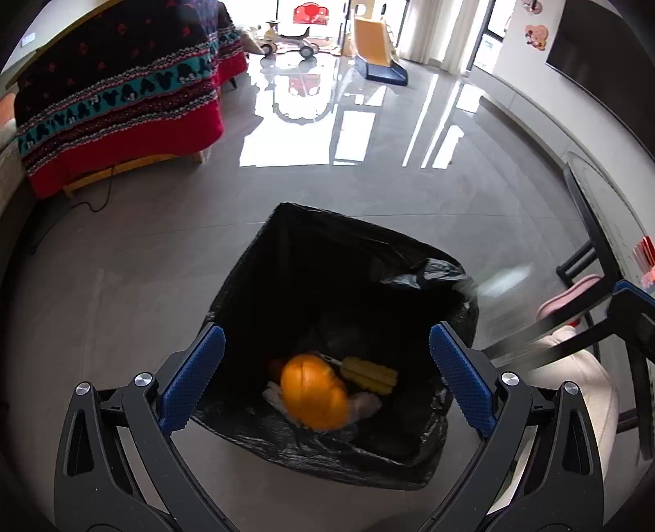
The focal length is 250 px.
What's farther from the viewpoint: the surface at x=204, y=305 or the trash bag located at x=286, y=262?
the surface at x=204, y=305
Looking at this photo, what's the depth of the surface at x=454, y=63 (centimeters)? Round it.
~232 cm
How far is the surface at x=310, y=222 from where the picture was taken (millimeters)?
~388 mm
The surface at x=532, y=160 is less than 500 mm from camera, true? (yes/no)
no
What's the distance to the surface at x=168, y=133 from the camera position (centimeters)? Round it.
~57 cm
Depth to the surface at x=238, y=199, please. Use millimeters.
~680 mm
